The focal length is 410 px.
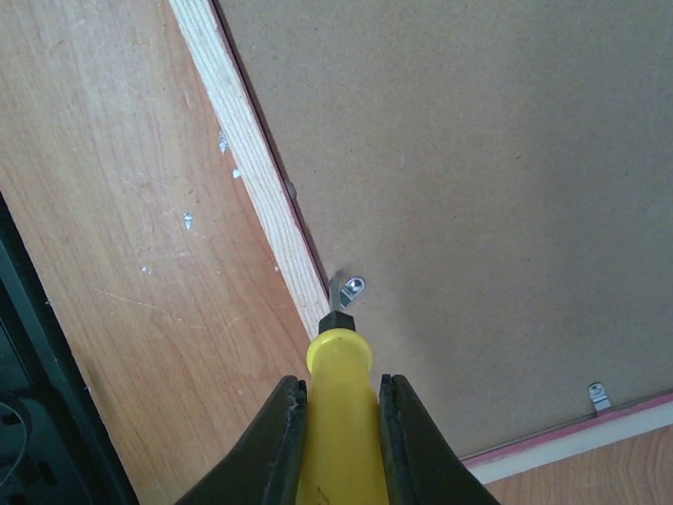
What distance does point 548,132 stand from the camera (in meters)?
0.183

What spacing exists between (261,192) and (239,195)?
0.065 feet

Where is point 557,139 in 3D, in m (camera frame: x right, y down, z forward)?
(0.100, -0.050, 0.184)

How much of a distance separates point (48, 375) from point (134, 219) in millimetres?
96

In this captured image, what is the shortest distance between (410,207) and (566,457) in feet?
0.519

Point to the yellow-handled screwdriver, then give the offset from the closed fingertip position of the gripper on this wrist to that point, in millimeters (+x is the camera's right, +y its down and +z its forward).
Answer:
(339, 422), offset (-1, -2, -23)

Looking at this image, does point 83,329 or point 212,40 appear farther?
point 83,329

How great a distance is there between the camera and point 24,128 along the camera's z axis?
177 millimetres

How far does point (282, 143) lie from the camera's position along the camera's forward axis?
178 millimetres

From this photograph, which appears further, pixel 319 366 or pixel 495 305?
pixel 495 305

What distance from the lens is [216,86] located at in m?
0.165

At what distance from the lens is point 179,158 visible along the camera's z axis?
183 mm

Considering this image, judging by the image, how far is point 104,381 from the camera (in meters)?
0.211

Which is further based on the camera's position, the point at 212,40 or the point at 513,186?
the point at 513,186

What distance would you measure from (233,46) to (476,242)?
0.135 m

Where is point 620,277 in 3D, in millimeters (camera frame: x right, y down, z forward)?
(137, 13, 196)

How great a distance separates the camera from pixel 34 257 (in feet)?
0.633

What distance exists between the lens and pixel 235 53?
0.169 m
